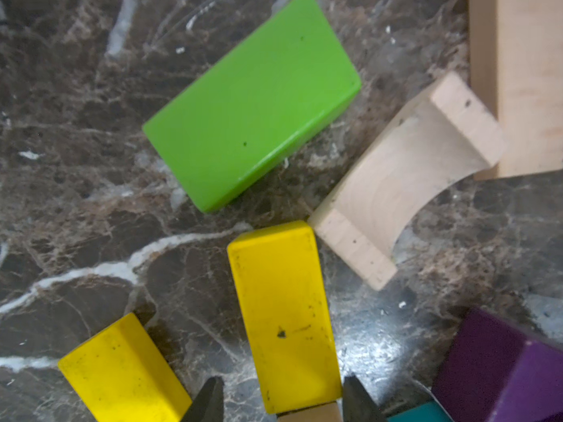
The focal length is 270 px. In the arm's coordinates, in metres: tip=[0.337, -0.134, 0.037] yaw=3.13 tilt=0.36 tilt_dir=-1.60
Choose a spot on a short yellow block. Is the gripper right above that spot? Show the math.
Short yellow block: at (273, 256)
Going straight down, the gripper lands at: (282, 391)
Gap right in the image ≈ -0.003 m
Gap up in the image ≈ 0.047 m
Image right, in the arm's axes = (cos(yaw), sin(yaw)) = (cos(3.13), sin(3.13)) = (-1.000, 0.012)
Image up, in the arm's axes = (-sin(yaw), cos(yaw)) = (-0.012, -1.000)
Move = gap right * image right + gap up * image up = -0.003 * (-1.000, 0.012) + 0.047 * (-0.012, -1.000) = (0.002, -0.047) m
New position = tip + move = (0.337, -0.134) + (0.002, -0.047) = (0.339, -0.181) m
Distance to move = sqrt(0.002^2 + (-0.047)^2) = 0.047 m
Lined up (within 0.02 m)? 0.047 >= 0.02, so no
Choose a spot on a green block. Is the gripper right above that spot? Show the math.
Green block: at (284, 84)
Going straight down, the gripper lands at: (282, 391)
Gap right in the image ≈ 0.001 m
Gap up in the image ≈ 0.094 m
Image right, in the arm's axes = (cos(yaw), sin(yaw)) = (cos(3.13), sin(3.13)) = (-1.000, 0.012)
Image up, in the arm's axes = (-sin(yaw), cos(yaw)) = (-0.012, -1.000)
Move = gap right * image right + gap up * image up = 0.001 * (-1.000, 0.012) + 0.094 * (-0.012, -1.000) = (-0.002, -0.094) m
New position = tip + move = (0.337, -0.134) + (-0.002, -0.094) = (0.335, -0.228) m
Distance to move = sqrt((-0.002)^2 + (-0.094)^2) = 0.094 m
Lined up (within 0.02 m)? 0.094 >= 0.02, so no
